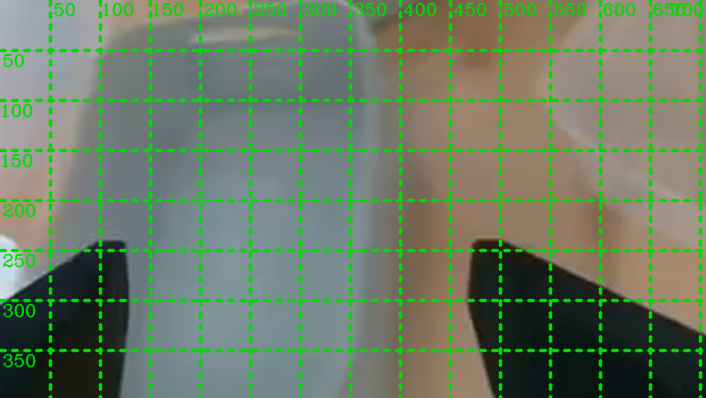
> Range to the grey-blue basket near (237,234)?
approx. 0.410 m
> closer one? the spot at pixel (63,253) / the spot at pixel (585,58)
the spot at pixel (63,253)
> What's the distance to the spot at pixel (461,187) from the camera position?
approx. 0.397 m
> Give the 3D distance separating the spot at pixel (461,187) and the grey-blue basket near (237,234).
approx. 0.118 m
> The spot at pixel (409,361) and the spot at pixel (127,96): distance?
approx. 0.189 m
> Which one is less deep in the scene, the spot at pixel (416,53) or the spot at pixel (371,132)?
the spot at pixel (371,132)
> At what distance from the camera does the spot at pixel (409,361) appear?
approx. 0.371 m
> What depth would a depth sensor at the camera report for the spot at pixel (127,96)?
approx. 0.382 m
